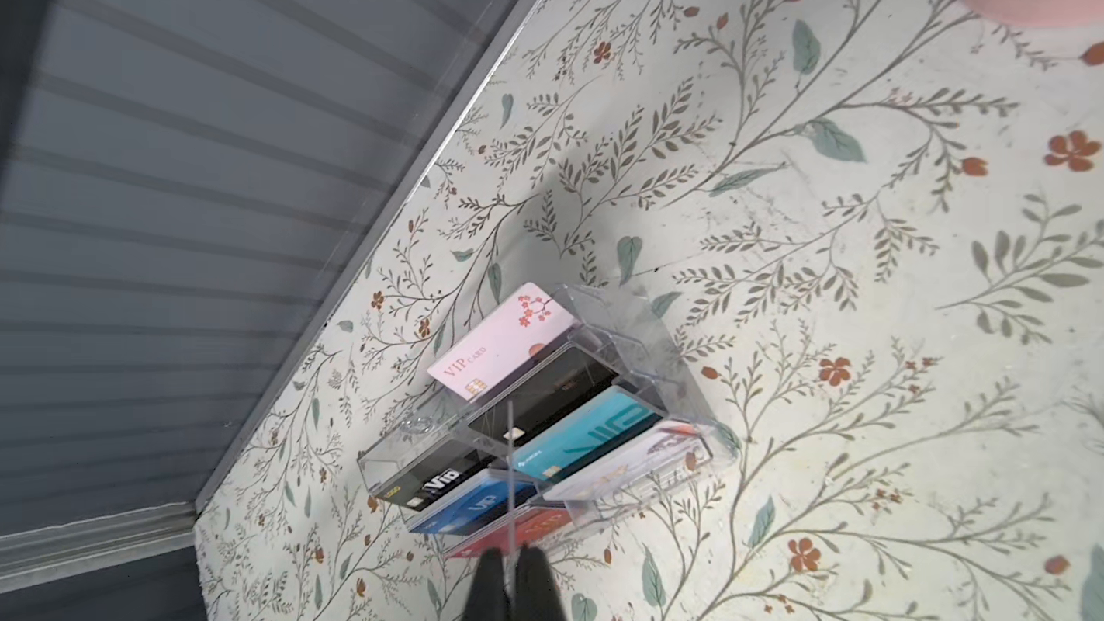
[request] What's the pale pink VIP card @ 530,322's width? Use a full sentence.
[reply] Edge to edge, the pale pink VIP card @ 530,322 spans 1.3 in.
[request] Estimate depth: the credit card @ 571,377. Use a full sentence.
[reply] Along the camera's viewing axis, the credit card @ 571,377 is 10.9 in out.
